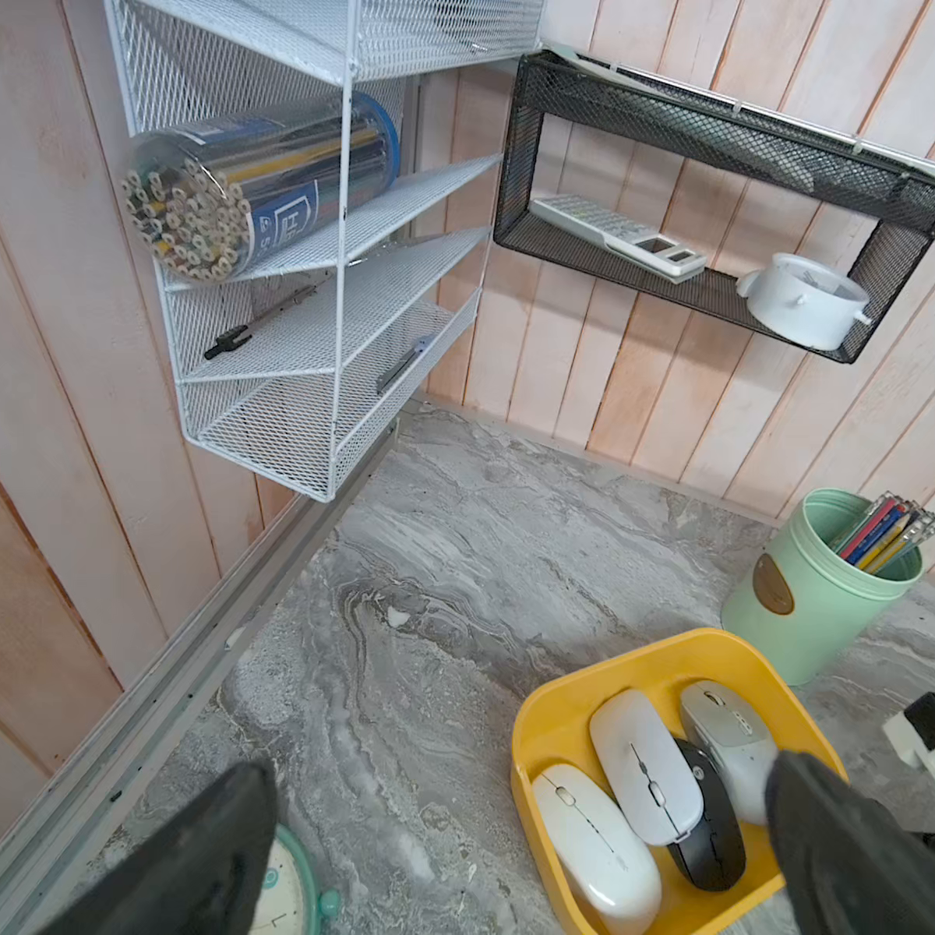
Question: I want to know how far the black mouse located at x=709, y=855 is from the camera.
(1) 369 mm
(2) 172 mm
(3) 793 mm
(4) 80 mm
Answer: 1

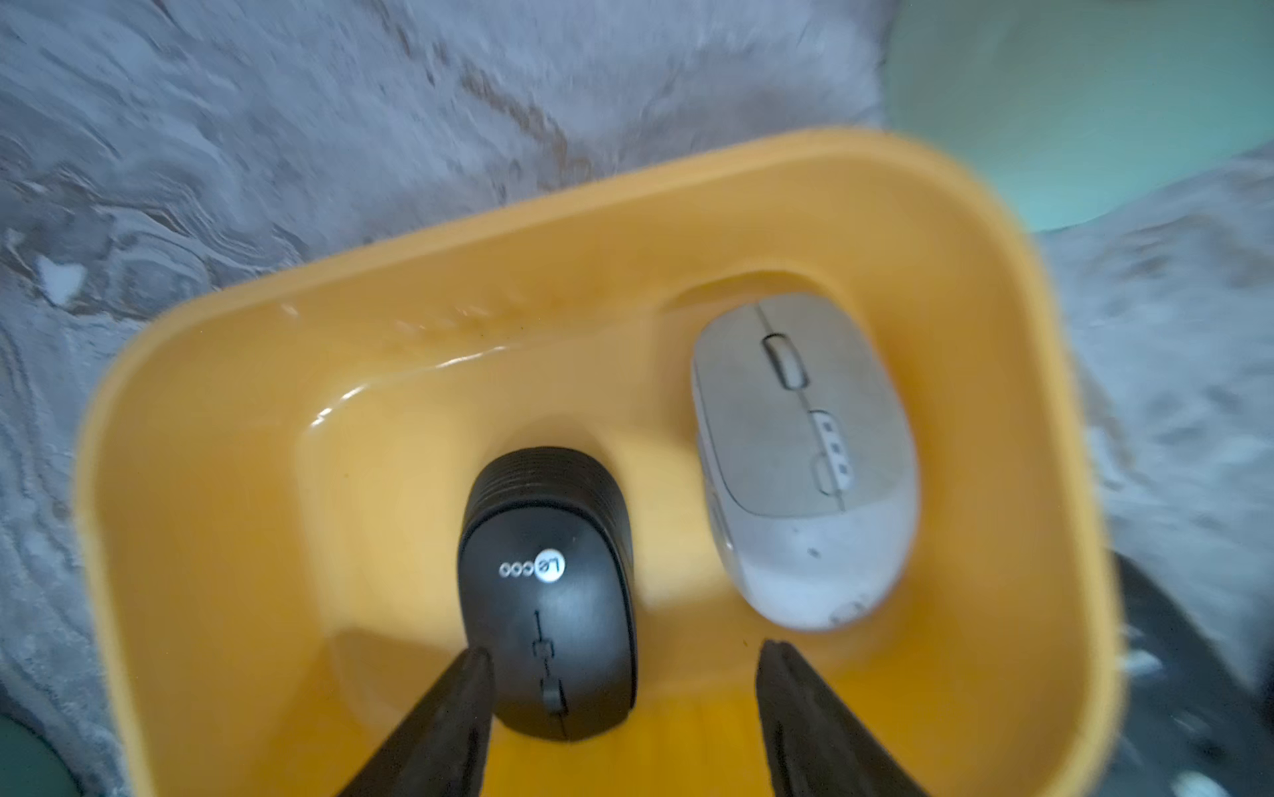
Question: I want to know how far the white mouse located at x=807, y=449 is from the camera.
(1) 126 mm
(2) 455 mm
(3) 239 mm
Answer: 1

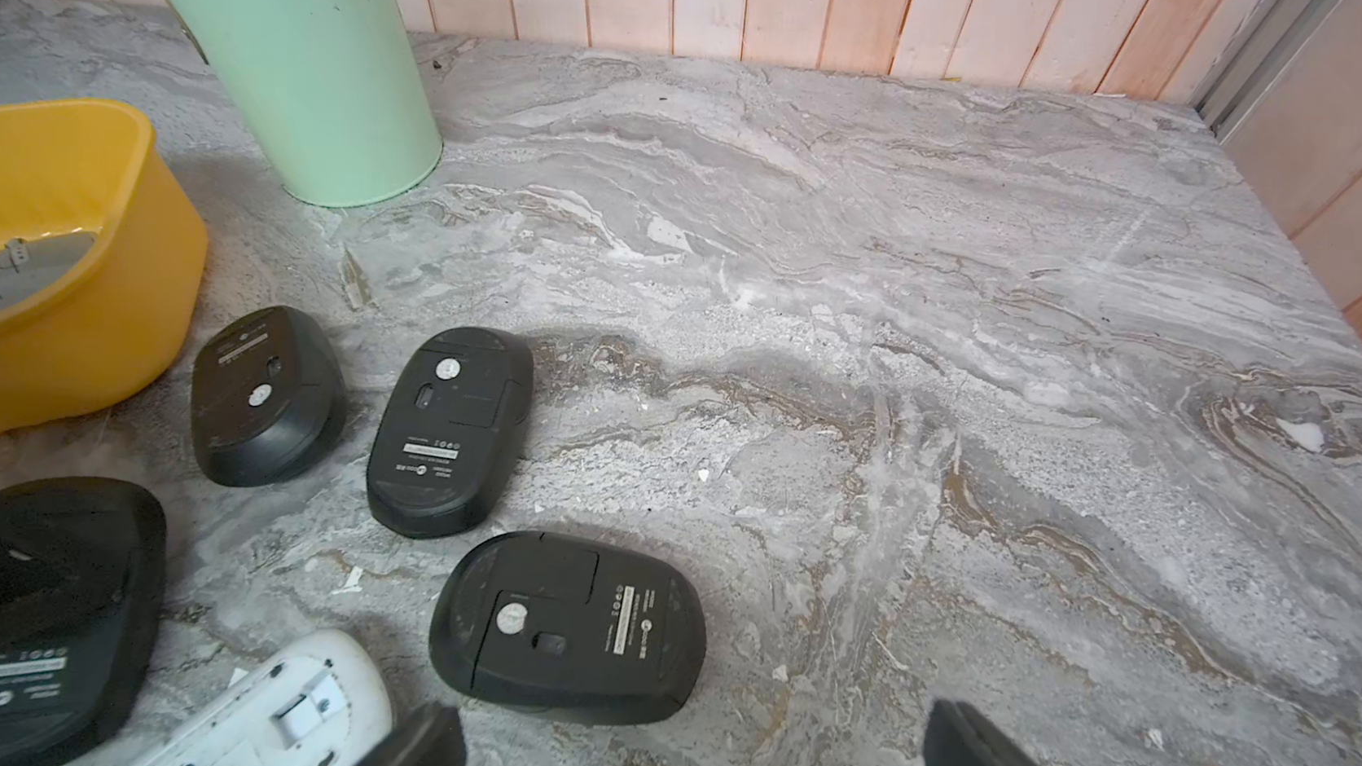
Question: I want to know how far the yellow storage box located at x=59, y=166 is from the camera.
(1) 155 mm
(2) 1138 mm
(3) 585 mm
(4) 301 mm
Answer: 4

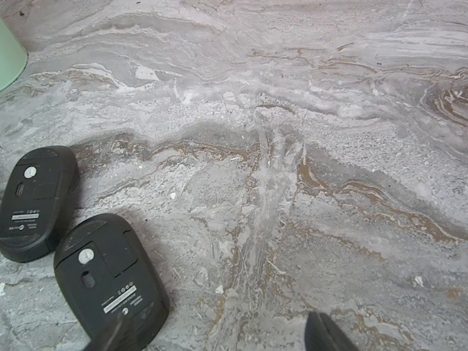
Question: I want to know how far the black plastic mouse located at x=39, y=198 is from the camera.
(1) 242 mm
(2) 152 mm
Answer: 1

